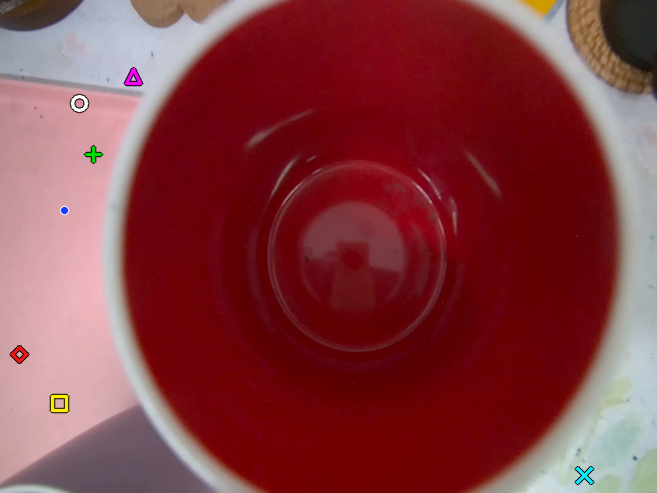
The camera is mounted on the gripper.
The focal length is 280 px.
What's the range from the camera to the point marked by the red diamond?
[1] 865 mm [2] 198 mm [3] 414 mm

2

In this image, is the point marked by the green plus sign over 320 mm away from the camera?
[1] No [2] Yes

1

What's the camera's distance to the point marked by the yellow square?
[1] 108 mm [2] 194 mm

2

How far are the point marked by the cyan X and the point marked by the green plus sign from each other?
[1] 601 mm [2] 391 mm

2

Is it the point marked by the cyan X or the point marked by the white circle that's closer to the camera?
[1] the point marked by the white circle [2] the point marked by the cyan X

2

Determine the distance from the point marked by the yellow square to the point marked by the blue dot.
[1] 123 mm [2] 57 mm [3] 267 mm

1

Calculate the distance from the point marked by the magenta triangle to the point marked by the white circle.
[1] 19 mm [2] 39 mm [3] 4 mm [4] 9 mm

2

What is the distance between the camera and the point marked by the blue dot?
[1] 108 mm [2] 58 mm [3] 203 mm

3

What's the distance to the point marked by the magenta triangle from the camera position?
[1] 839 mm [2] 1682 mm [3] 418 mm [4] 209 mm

4

